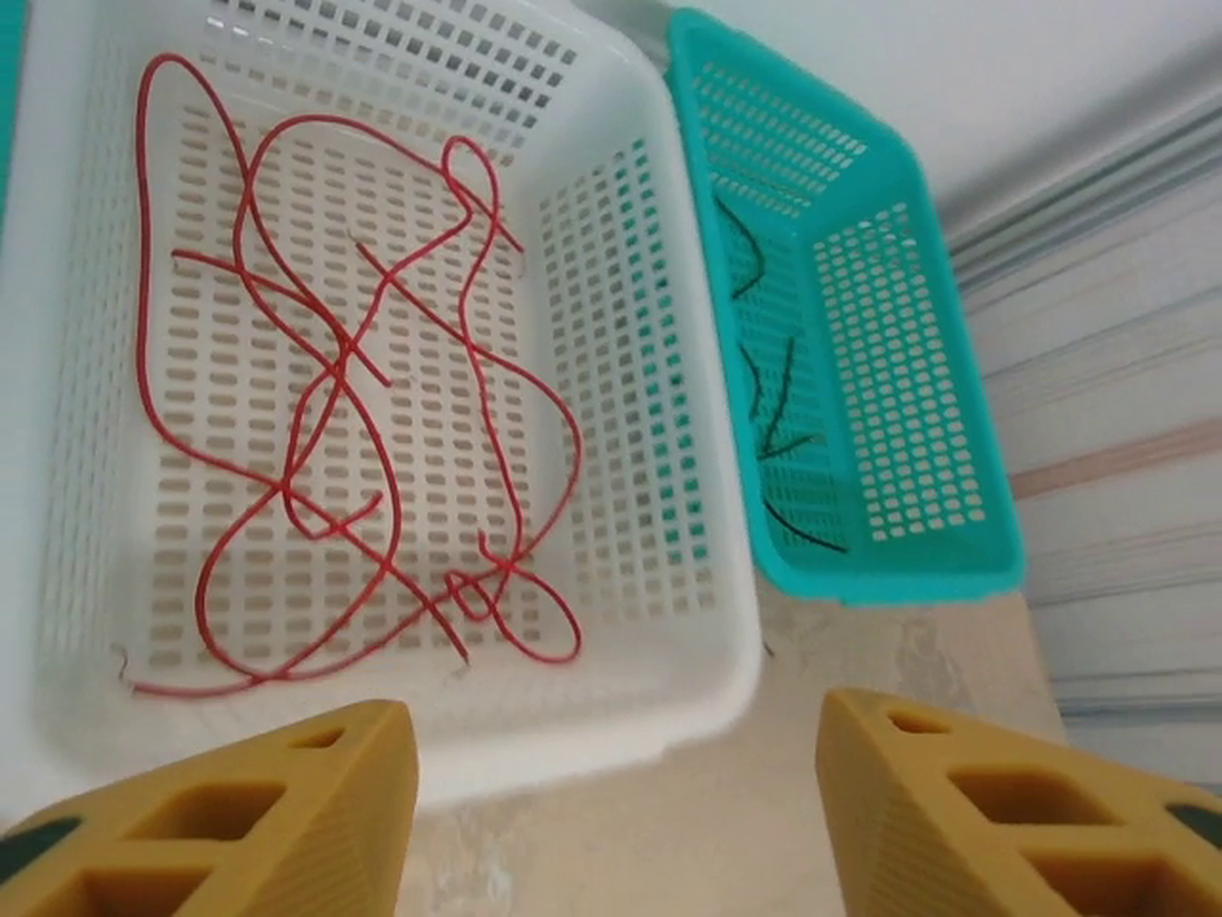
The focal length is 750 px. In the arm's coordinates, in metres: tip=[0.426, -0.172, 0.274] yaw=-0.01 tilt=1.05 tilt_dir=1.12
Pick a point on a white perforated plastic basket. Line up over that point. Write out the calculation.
White perforated plastic basket: at (111, 520)
Spot straight below the gripper: (211, 774)
Offset right in the picture: about -0.055 m
Offset up in the picture: about 0.081 m
Picture right, in the arm's axes = (cos(yaw), sin(yaw)) = (cos(-0.01), sin(-0.01)) = (1.000, -0.010)
Picture up, in the arm's axes = (-sin(yaw), cos(yaw)) = (0.010, 1.000)
Move = offset right * picture right + offset up * picture up = -0.055 * (1.000, -0.010) + 0.081 * (0.010, 1.000) = (-0.054, 0.082) m
Target = tip + move = (0.426, -0.172) + (-0.054, 0.082) = (0.372, -0.090) m
Length of the move = sqrt((-0.054)^2 + 0.082^2) = 0.098 m
Lined up already (within 0.02 m)? 0.098 >= 0.02, so no
